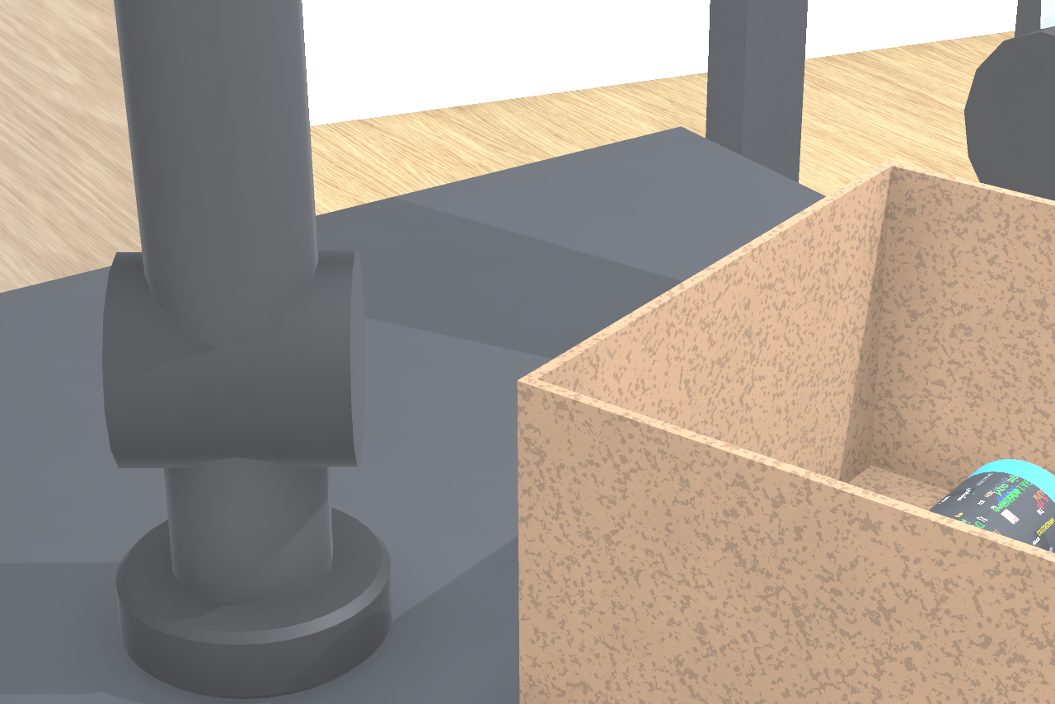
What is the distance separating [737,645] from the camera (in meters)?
0.881

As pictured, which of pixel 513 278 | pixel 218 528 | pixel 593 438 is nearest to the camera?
pixel 593 438

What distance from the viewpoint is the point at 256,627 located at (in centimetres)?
98.9

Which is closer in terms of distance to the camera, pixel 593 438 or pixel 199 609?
pixel 593 438

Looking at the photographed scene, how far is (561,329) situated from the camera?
1.340 meters

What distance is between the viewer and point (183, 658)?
994 millimetres

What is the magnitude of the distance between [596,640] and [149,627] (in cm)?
20.6

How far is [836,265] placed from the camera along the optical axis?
1.090 meters

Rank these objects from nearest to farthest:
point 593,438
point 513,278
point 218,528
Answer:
1. point 593,438
2. point 218,528
3. point 513,278

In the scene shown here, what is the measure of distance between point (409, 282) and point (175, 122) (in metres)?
0.517

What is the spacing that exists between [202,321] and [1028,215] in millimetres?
398

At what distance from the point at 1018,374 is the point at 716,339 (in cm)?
18.3

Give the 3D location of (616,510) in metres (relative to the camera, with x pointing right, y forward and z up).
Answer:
(0.035, 0.895, -0.063)

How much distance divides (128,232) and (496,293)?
1225 millimetres

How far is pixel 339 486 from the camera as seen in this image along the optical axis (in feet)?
3.844

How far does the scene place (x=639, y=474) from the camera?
0.880 meters

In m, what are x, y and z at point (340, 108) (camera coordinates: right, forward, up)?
(-0.294, 3.571, 0.383)

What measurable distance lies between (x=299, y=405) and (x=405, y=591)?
16.4 centimetres

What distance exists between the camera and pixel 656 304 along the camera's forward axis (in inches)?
38.04

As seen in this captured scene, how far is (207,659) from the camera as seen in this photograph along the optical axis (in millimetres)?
989

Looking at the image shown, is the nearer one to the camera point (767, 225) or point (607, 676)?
point (607, 676)

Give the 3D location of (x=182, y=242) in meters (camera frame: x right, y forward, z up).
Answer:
(-0.140, 0.922, 0.044)

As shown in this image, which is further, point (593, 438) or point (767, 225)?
point (767, 225)
